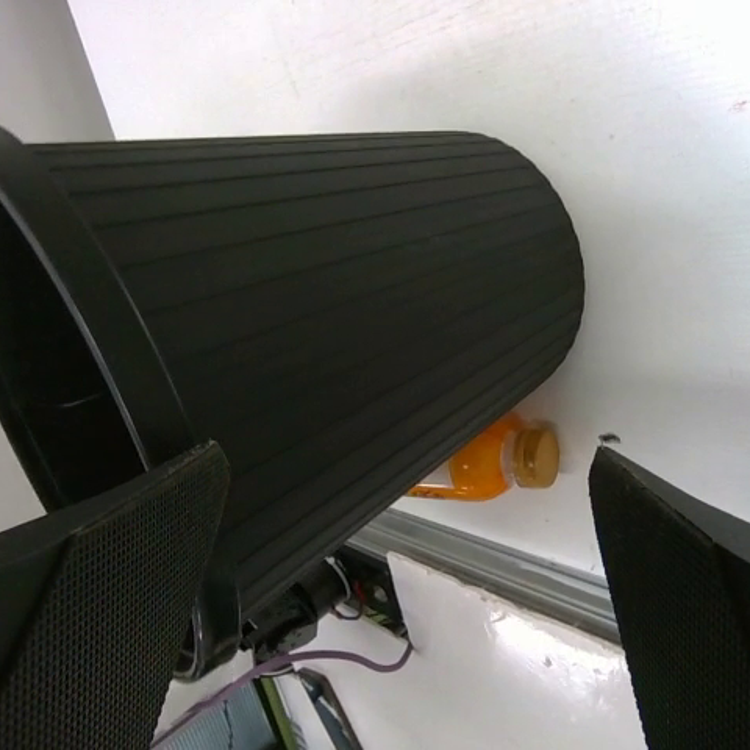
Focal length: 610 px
Input: What distance is the short orange bottle @ [514, 452] from the robot's fingertips?
1) 11 in
2) 22 in
Output: 1
